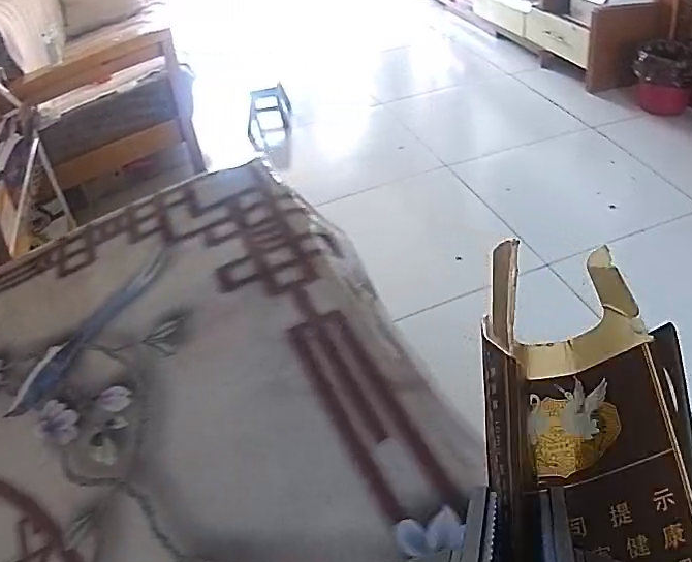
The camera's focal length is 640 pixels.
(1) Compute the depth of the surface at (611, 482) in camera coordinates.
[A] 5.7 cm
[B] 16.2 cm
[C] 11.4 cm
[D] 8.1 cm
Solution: [C]
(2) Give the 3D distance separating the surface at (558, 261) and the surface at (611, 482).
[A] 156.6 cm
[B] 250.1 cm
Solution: [A]
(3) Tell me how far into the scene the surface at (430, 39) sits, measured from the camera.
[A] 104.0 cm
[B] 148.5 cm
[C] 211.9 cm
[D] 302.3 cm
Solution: [D]
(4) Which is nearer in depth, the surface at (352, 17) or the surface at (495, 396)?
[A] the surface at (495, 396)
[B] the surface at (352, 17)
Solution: [A]
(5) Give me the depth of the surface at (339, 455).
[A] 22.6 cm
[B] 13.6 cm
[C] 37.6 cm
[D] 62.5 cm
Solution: [C]
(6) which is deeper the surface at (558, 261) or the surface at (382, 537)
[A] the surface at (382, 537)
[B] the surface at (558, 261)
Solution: [B]
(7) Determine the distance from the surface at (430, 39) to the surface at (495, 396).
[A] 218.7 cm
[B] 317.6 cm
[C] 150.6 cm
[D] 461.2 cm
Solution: [B]
